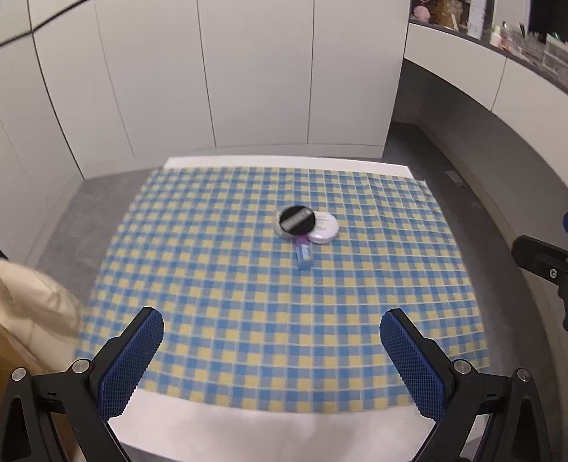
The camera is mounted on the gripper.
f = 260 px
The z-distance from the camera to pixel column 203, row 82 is 98.2cm.
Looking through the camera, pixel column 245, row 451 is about 19.5cm away.
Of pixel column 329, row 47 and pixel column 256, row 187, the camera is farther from pixel column 329, row 47.
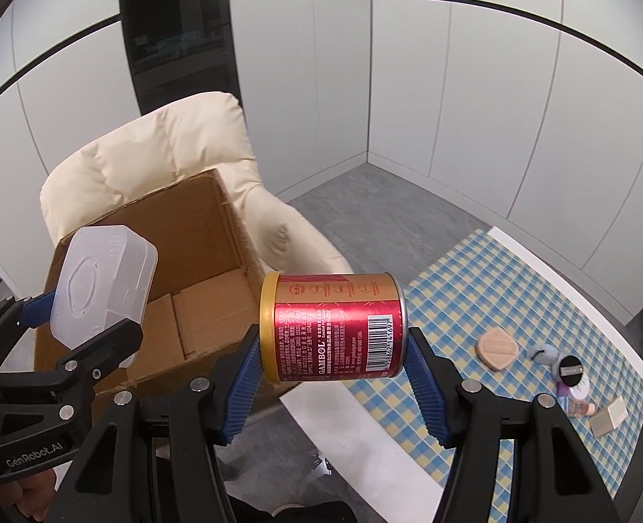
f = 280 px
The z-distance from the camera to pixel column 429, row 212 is 125.1cm.
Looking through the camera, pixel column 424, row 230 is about 117.6cm away.
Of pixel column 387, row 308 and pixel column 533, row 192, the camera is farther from pixel column 533, row 192.
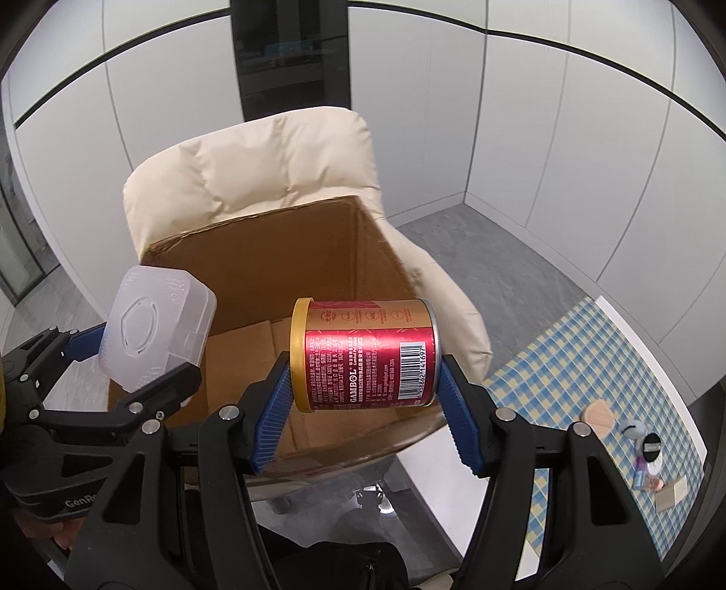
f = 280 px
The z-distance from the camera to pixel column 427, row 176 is 126.4cm.
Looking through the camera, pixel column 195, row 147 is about 41.2cm away.
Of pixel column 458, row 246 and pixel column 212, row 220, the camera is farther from pixel column 458, row 246.
